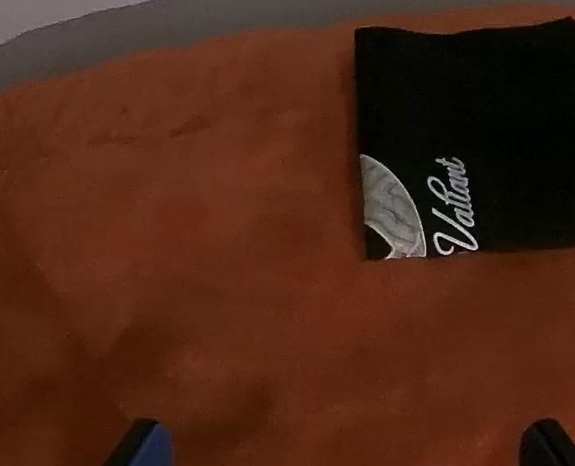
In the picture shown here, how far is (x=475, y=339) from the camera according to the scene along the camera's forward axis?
363mm

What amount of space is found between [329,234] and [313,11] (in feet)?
1.538

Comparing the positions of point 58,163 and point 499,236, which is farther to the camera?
point 58,163

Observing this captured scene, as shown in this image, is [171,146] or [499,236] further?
[171,146]

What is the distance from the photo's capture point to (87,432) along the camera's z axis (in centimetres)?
39.9

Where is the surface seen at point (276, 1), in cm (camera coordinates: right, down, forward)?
(-2.5, -36.4, 73.7)

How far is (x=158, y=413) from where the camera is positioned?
15.53 inches

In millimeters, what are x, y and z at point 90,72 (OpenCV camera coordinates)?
(-280, -230, 656)

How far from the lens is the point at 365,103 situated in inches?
18.46

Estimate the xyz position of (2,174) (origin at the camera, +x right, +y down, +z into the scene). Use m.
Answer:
(-0.378, -0.085, 0.594)

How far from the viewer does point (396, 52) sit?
0.491 m

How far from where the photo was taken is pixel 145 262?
1.540ft

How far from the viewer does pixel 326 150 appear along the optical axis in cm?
48.8

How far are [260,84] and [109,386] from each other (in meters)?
0.358

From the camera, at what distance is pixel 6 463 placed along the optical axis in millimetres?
400

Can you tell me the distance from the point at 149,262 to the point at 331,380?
20.6cm

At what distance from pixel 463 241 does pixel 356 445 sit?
18.0cm

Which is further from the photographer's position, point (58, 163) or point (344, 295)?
point (58, 163)

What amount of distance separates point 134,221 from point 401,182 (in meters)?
0.264

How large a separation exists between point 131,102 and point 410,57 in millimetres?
334

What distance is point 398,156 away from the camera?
42.6 cm
